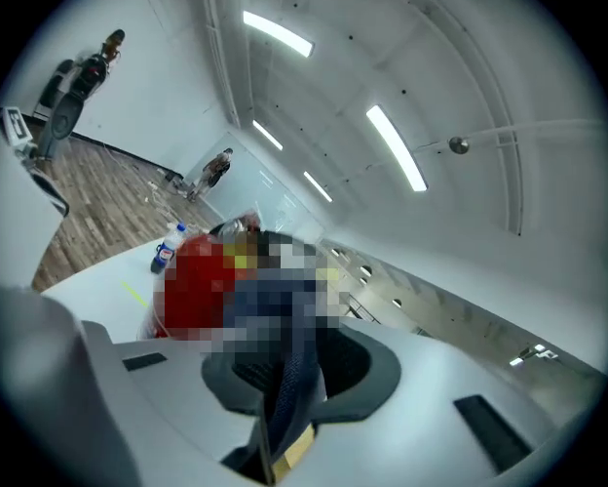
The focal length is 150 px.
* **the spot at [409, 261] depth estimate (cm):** 240.4
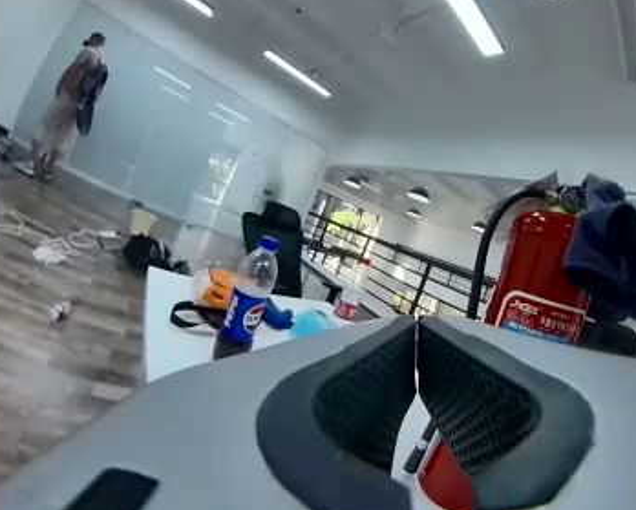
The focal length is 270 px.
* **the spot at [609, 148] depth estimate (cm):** 150.1
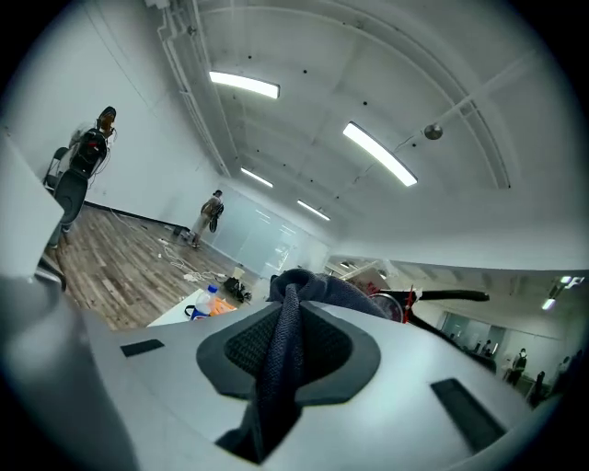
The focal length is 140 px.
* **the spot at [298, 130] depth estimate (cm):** 275.9
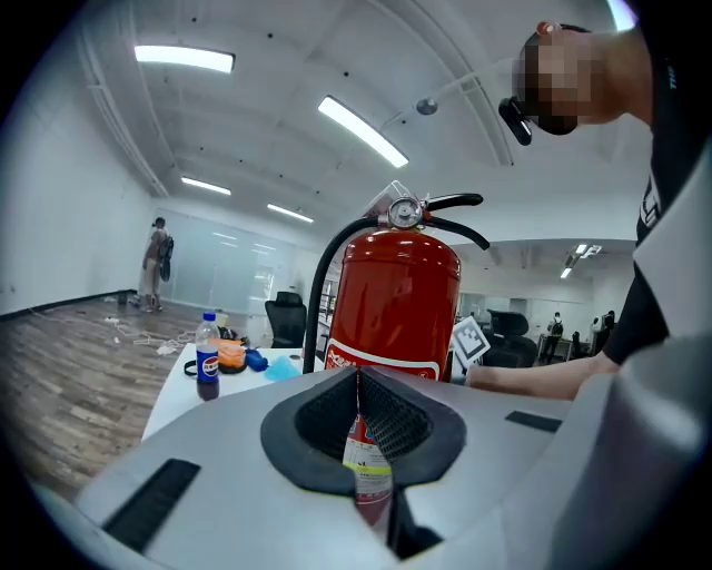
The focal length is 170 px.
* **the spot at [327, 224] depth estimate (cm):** 550.2
